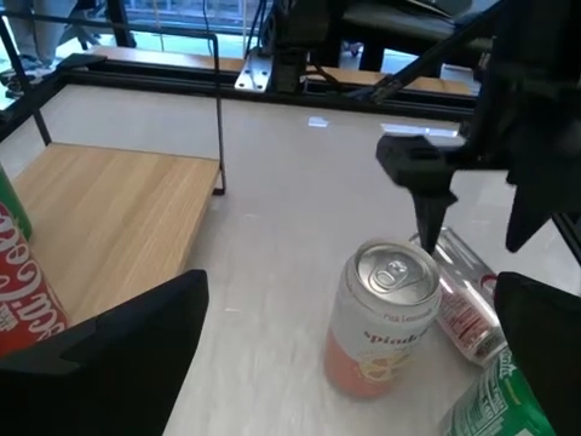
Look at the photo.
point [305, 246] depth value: 41 centimeters
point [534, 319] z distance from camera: 9 centimeters
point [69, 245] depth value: 33 centimeters
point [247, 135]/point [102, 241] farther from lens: point [247, 135]
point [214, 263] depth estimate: 39 centimeters
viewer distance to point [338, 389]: 30 centimeters
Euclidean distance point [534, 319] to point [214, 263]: 33 centimeters
